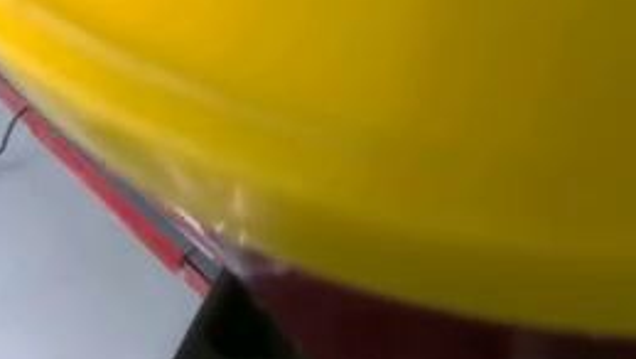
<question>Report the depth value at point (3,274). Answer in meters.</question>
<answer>about 1.45 meters</answer>
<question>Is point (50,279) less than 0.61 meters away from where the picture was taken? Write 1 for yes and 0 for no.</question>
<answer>0</answer>
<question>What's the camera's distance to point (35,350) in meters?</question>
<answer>about 1.38 meters</answer>
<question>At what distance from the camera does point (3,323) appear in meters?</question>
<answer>about 1.41 meters</answer>
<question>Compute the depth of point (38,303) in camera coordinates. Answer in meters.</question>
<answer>about 1.41 meters</answer>
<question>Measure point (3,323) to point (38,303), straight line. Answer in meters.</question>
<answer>about 0.06 meters</answer>
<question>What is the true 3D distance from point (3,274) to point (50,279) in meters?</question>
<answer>about 0.09 meters</answer>
